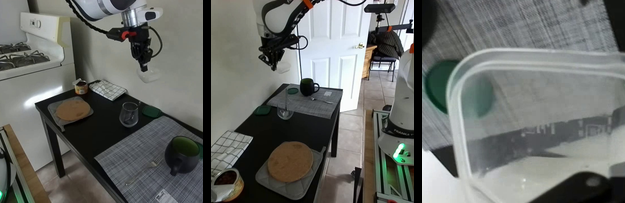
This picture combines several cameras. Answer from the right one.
What's the camera depth reading for pixel 583,30? Round it. around 43 cm
How far does pixel 463,13 lie from the point of view of this shot? Round it. around 46 cm
What's the distance to pixel 584,26 from the camera position? Round it. around 43 cm
Estimate the distance from the camera to pixel 456,57. Round it. around 49 cm
Roughly how far is pixel 456,57 from pixel 450,160 in the actual scene? Round it. around 19 cm
For this image, determine the depth of pixel 450,160. Round it. around 61 cm
dist pixel 463,13 to pixel 457,7? Round it. around 1 cm
